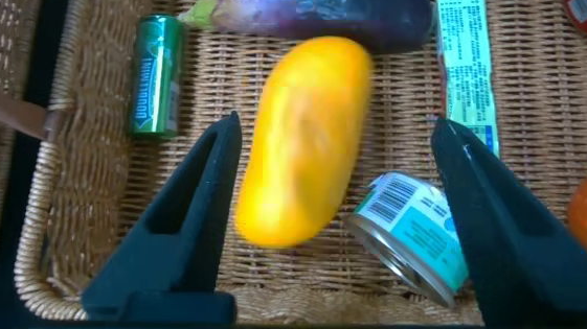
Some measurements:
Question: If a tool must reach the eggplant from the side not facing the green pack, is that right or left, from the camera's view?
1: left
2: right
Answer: 2

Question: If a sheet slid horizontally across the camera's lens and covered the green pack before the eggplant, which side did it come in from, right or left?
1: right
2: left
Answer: 2

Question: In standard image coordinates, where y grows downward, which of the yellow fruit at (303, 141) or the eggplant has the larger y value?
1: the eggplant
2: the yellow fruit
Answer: 2

